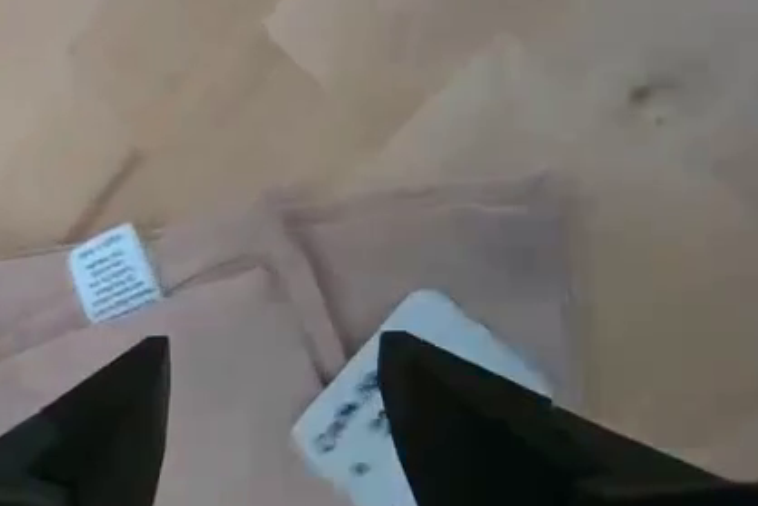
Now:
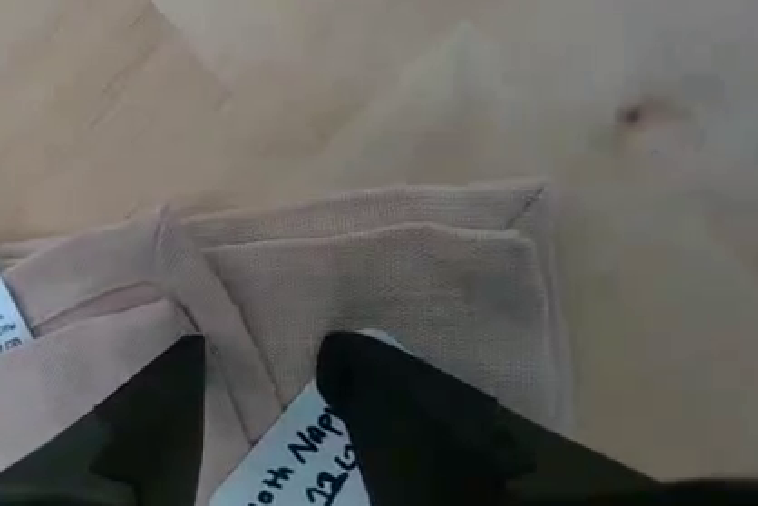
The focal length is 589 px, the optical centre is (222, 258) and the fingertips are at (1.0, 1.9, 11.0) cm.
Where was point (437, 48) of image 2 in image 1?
[482, 54]
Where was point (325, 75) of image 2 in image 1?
[396, 80]
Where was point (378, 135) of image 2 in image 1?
[436, 122]
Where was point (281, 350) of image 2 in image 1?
[350, 304]
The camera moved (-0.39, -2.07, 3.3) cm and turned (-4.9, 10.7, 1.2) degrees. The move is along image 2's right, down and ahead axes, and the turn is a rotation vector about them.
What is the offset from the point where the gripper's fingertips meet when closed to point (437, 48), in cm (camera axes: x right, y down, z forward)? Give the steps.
Same point in image 1: (482, 54)
Lens distortion: small
Corrected for the turn = (482, 54) rotated by (4.9, -10.7, -1.2) degrees = (361, 6)
Disparity in x = 361 − 437 = -76 px
Pixels from centre = 361 − 222 = 139 px
Depth = (focal length × move right − pixels from centre × move ahead) / disparity = (589 × (-0.39) − 139 × 3.3) / (-76) = (-229.71 − 458.7) / (-76) = -688.41 / (-76) = 9.1 cm
Right of the camera = (x − centre x) × depth / focal length = (437 − 222) × 9.1 / 589 = 3.3 cm
Down from the camera = (y − centre y) × depth / focal length = (48 − 258) × 9.1 / 589 = -3.2 cm
Offset = (right, down, depth) − fingertips = (3.3, -3.2, 9.1) − (1.0, 1.9, 11.0) = (2.3, -5.1, -1.9) cm
Between the fingers? no
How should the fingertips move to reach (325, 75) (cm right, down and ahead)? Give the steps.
Same point in image 1: (396, 80)
Lens distortion: small
Corrected for the turn = (396, 80) rotated by (4.9, -10.7, -1.2) degrees = (280, 28)
Disparity in y = 28 − 75 = -47 px
Pixels from centre = 28 − 258 = -230 px
Depth = (focal length × move down − pixels from centre × move ahead) / disparity = (589 × (-2.07) − (-230) × 3.3) / (-47) = (-1219.23 − (-759)) / (-47) = -460.23 / (-47) = 9.8 cm
Right of the camera = (x − centre x) × depth / focal length = (325 − 222) × 9.8 / 589 = 1.7 cm
Down from the camera = (y − centre y) × depth / focal length = (75 − 258) × 9.8 / 589 = -3.0 cm
Offset = (right, down, depth) − fingertips = (1.7, -3.0, 9.8) − (1.0, 1.9, 11.0) = (0.7, -4.9, -1.2) cm
Between the fingers? no
